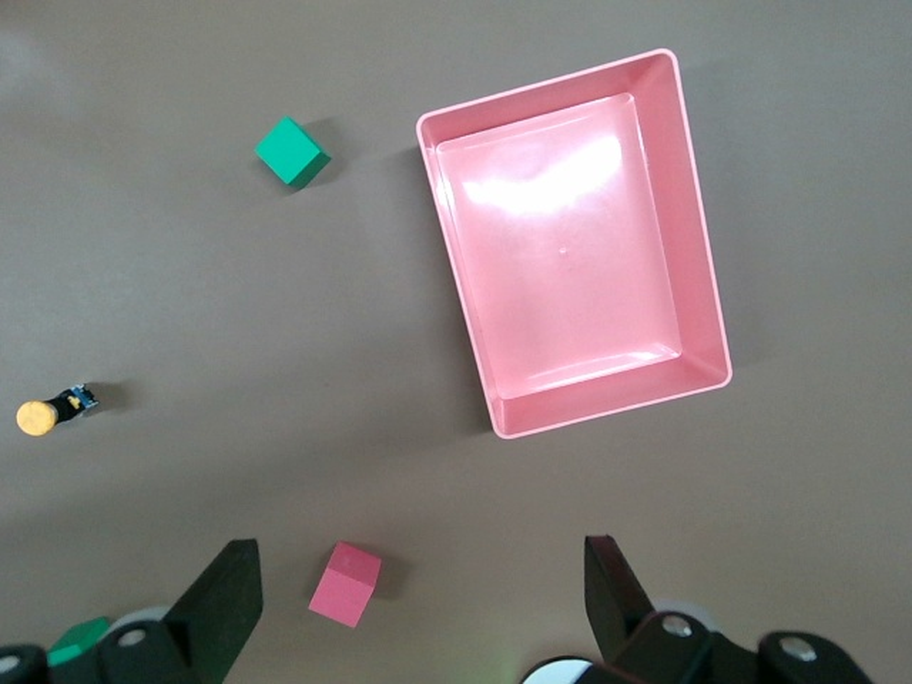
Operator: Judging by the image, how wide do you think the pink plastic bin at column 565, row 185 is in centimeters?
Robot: approx. 26.0 cm
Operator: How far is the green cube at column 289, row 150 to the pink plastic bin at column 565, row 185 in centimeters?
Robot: approx. 29.1 cm
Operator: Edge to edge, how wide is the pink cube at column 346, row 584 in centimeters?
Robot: approx. 5.8 cm
